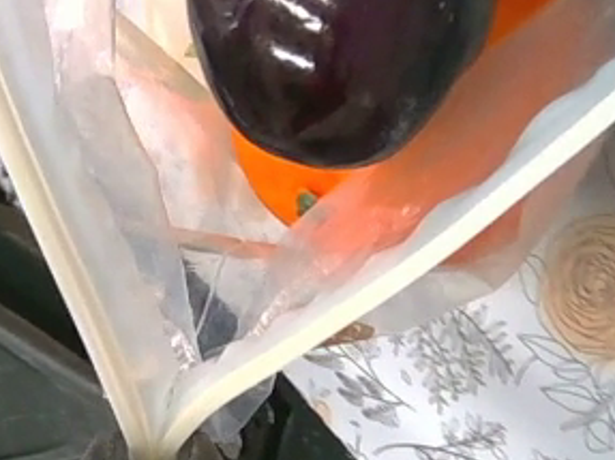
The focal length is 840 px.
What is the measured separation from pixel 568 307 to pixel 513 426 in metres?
0.043

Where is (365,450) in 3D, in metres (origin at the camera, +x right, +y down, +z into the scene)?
(0.022, 0.085, 0.325)

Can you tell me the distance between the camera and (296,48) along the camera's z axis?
0.139 m

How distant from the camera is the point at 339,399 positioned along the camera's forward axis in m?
0.339

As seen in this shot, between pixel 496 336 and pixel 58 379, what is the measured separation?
161 mm

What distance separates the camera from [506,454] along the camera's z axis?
270 mm

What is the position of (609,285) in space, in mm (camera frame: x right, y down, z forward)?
(80, 16, 243)

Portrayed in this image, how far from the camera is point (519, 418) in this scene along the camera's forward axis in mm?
266

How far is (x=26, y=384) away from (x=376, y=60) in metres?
0.085

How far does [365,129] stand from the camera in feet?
0.470

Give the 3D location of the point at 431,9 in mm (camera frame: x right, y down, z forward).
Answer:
(19, -34, 143)

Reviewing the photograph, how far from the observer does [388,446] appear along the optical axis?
1.034 ft

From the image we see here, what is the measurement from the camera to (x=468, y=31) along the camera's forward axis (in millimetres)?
150

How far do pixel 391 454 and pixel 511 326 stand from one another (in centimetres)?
7.6

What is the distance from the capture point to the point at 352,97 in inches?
5.53

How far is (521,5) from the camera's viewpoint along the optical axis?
20.1cm
